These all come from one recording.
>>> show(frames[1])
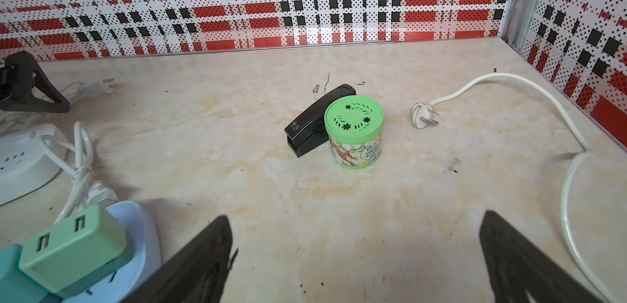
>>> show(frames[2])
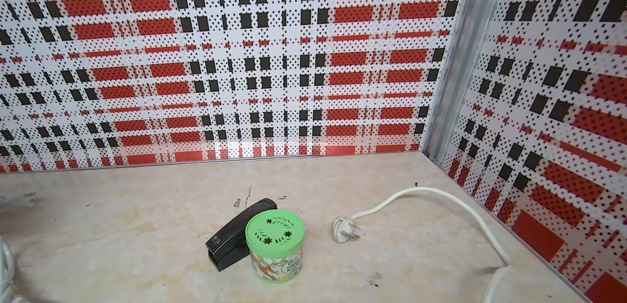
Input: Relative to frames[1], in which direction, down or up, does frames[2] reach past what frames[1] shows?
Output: up
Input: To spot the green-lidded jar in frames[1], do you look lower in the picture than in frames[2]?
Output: no
